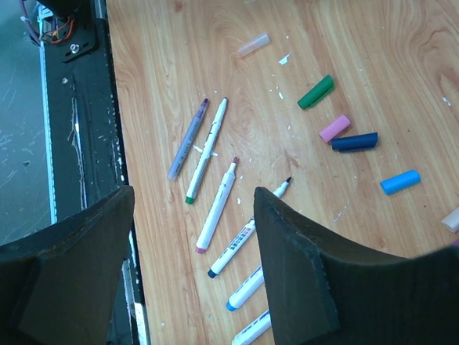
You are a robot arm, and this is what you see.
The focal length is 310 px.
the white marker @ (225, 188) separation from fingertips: 18.7 centimeters
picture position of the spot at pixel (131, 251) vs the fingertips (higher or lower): lower
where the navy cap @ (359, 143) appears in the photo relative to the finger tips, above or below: above
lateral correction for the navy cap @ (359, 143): right
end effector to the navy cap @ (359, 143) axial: 11.5 centimeters
